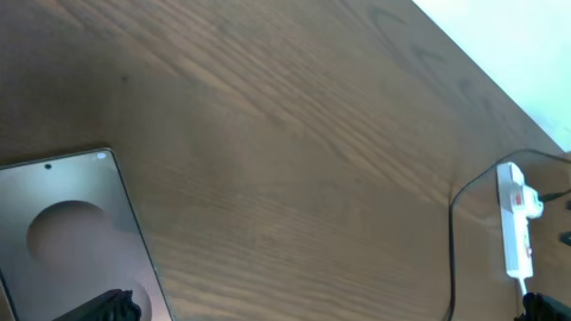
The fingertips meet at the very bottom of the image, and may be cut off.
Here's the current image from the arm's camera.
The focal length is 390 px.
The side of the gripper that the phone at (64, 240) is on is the left.
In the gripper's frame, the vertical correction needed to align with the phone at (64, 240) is 6.8 centimetres down.
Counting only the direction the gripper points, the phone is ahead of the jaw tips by 12.6 centimetres.
